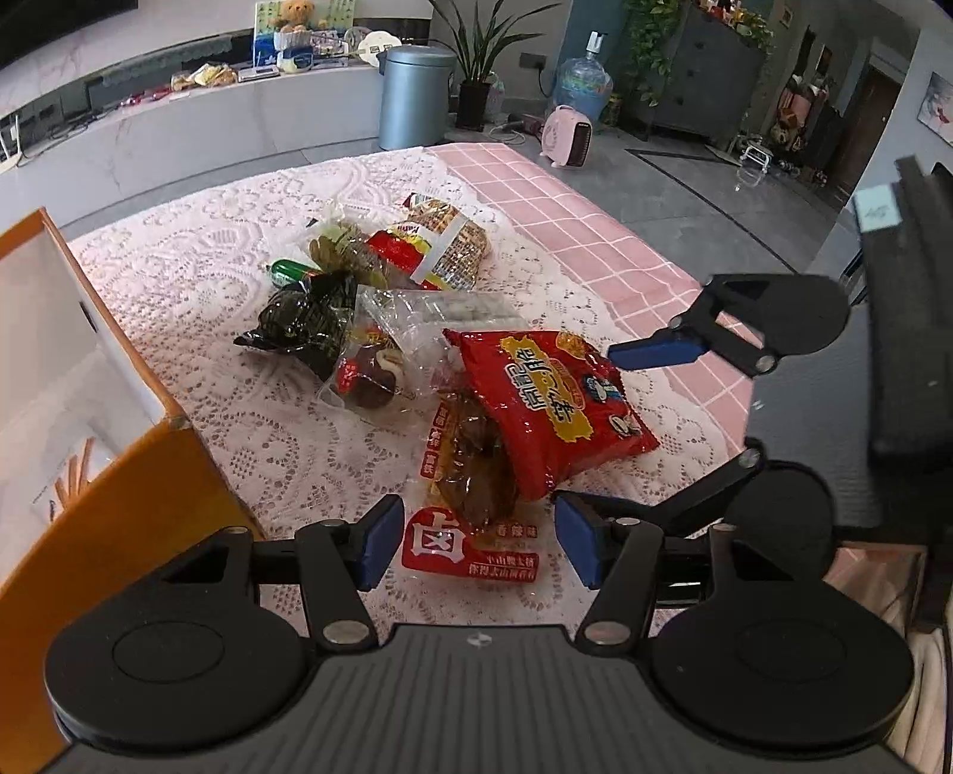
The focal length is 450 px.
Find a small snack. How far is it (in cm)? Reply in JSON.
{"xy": [438, 246], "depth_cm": 28.3}
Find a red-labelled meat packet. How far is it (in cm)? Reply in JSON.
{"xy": [560, 409], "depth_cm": 21.2}
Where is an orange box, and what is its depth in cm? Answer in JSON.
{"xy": [160, 490], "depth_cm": 9.4}
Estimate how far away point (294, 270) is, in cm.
27.1
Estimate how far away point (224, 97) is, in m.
1.035
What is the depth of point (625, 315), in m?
0.335
